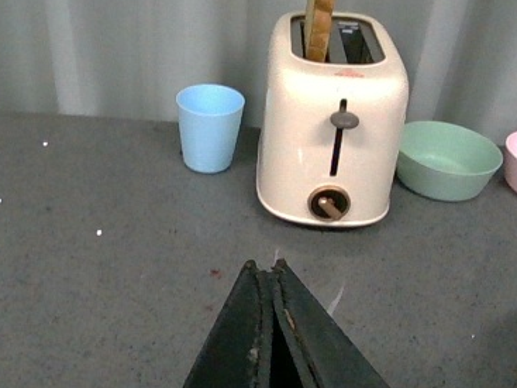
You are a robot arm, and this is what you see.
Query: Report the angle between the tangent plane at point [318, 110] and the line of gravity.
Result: 8 degrees.
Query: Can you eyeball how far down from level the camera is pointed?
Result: 34 degrees.
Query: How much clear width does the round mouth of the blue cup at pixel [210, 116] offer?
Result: 7 centimetres.
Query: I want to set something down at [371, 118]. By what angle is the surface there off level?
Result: 83 degrees.
